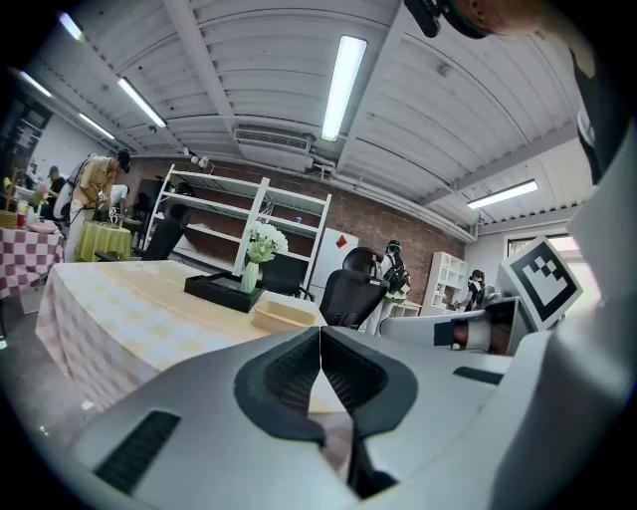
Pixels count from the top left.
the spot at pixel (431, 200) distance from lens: 8 ft
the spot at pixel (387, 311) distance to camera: 6 ft
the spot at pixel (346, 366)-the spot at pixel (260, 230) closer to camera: The spot at pixel (346, 366)
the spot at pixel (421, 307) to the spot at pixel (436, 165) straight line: 9 ft
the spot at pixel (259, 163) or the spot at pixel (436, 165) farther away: The spot at pixel (259, 163)
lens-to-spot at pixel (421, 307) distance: 9 ft
